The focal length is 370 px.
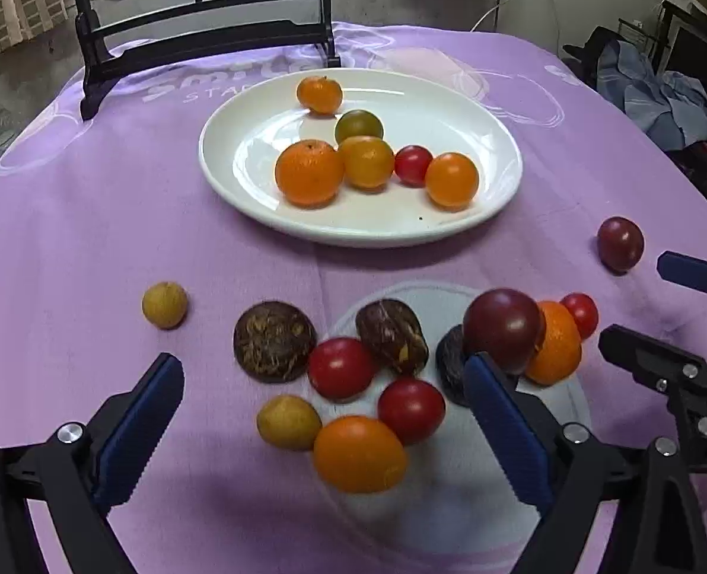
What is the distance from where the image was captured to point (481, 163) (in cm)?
28.3

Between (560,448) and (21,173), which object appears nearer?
(560,448)

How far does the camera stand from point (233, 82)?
14.51 inches

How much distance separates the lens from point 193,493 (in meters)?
0.14

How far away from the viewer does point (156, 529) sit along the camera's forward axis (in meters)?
0.12

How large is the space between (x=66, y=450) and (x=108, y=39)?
1.25 metres

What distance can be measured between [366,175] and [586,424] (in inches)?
8.32

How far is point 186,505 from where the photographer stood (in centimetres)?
13.5

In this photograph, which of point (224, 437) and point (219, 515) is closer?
point (219, 515)

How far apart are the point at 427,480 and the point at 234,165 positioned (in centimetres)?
25.1

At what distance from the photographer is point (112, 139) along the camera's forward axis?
0.990ft

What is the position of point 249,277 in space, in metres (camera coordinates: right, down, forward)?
(-0.063, -0.006, 0.214)

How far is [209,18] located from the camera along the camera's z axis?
0.80 m

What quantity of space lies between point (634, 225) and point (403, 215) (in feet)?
0.61

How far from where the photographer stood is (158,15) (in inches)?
13.03

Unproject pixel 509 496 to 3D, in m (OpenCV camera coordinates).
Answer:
(0.078, 0.103, 0.145)

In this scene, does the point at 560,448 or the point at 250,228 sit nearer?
the point at 560,448
